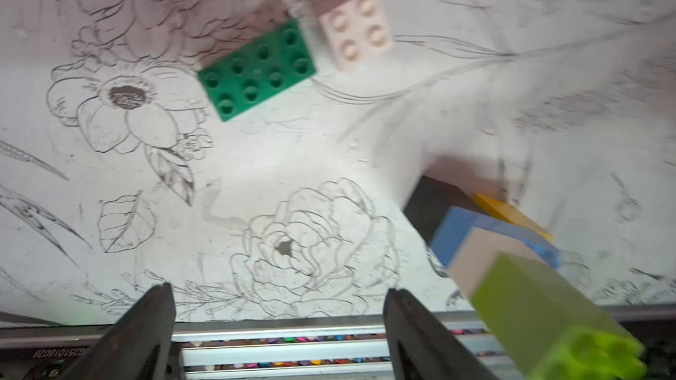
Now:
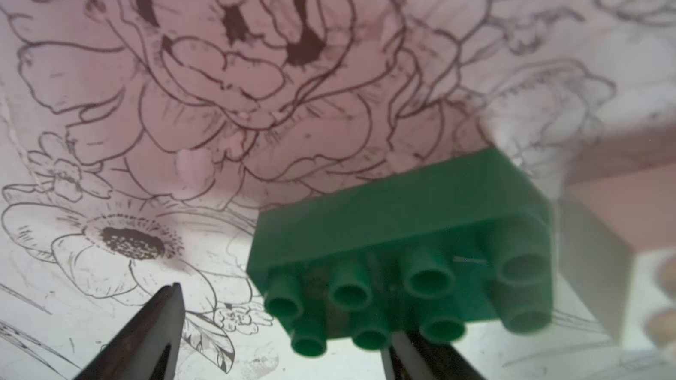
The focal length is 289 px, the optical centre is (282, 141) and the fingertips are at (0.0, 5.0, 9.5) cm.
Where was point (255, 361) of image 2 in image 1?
[207, 186]
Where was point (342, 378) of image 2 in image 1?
[262, 184]
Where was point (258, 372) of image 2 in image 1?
[210, 198]
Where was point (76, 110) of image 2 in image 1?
[101, 11]
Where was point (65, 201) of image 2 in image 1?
[89, 72]
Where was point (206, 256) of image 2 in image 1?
[170, 97]
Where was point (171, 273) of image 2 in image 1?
[150, 116]
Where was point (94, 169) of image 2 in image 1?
[108, 46]
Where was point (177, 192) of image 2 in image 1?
[152, 53]
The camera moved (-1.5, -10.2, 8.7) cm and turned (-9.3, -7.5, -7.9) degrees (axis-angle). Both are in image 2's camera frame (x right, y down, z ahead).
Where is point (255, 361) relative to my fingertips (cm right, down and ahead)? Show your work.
In image 1: (207, 186)
Lens distortion: small
With the camera's turn undone = (207, 186) rotated by (9.3, 7.5, 7.9) degrees = (245, 131)
Parallax in y = 131 − 361 = -230 px
Pixels from centre = 131 − 141 = -10 px
Depth = (focal length × move down − pixels from centre × move ahead) ÷ parallax = (289 × (-10.2) − (-10) × 8.7) ÷ (-230) = (-2947.8 − (-87)) ÷ (-230) = -2860.8 ÷ (-230) = 12.4 cm
Right of the camera ≈ -1.2 cm
Down from the camera ≈ 8.8 cm
Offset = (right, down, depth) − fingertips = (-1.2, 8.8, 12.4) − (0.0, 5.0, 9.5) = (-1.2, 3.8, 2.9) cm
Would the fingertips close on that exact spot? no
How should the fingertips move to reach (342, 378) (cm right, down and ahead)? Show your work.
In image 1: (262, 184)
Lens distortion: small
With the camera's turn undone = (262, 184) rotated by (9.3, 7.5, 7.9) degrees = (297, 136)
Parallax in y = 136 − 378 = -242 px
Pixels from centre = 136 − 141 = -5 px
Depth = (focal length × move down − pixels from centre × move ahead) ÷ parallax = (289 × (-10.2) − (-5) × 8.7) ÷ (-242) = (-2947.8 − (-43.5)) ÷ (-242) = -2904.3 ÷ (-242) = 12.0 cm
Right of the camera ≈ 2.5 cm
Down from the camera ≈ 9.2 cm
Offset = (right, down, depth) − fingertips = (2.5, 9.2, 12.0) − (0.0, 5.0, 9.5) = (2.5, 4.2, 2.5) cm
Would the fingertips close on that exact spot? no
